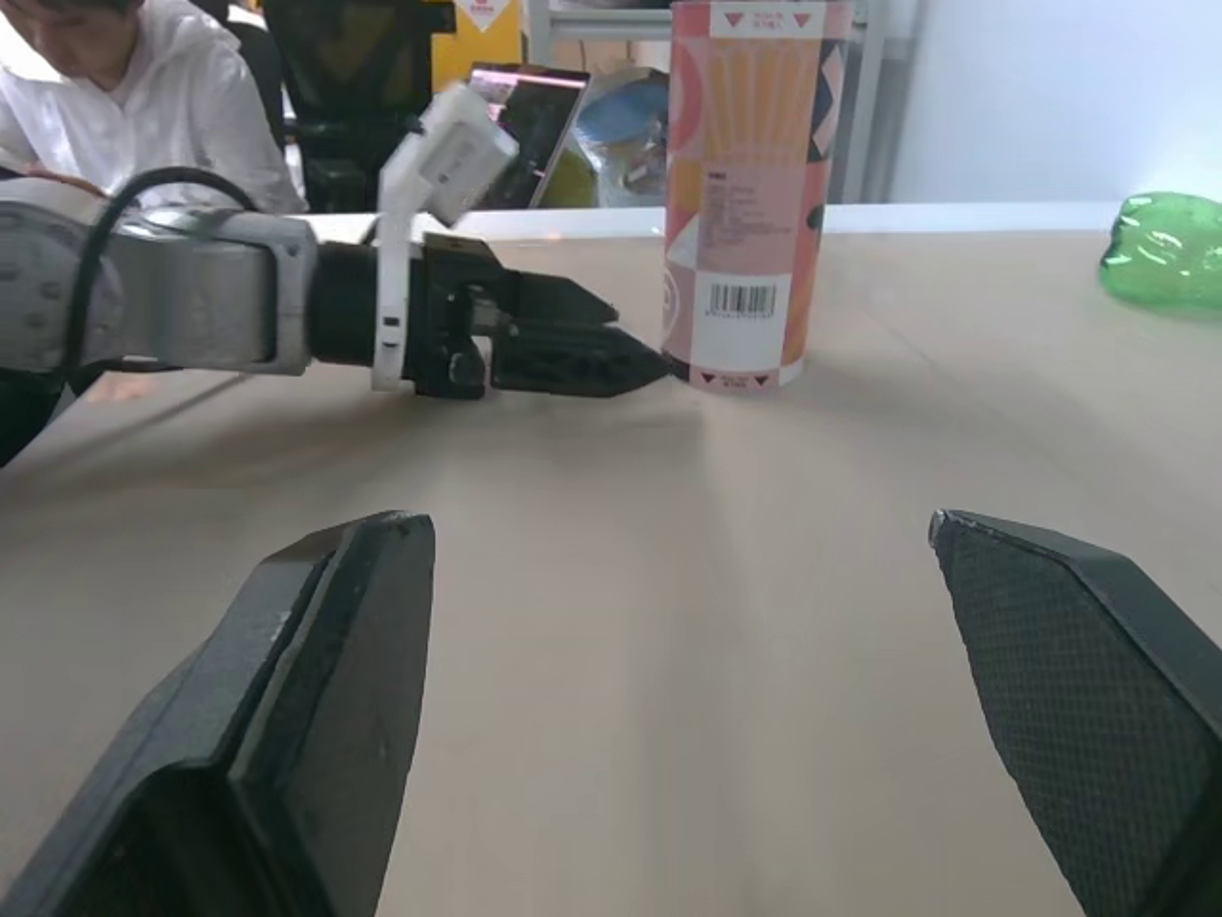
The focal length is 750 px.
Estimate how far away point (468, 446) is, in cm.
28.5
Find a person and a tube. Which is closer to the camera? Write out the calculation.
Person: pixel (96, 96), depth ~ 111.5 cm
Tube: pixel (753, 191), depth ~ 29.7 cm
Depths: 29.7 < 111.5
Closer: tube
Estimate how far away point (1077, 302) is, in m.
0.445
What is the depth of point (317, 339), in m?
0.298
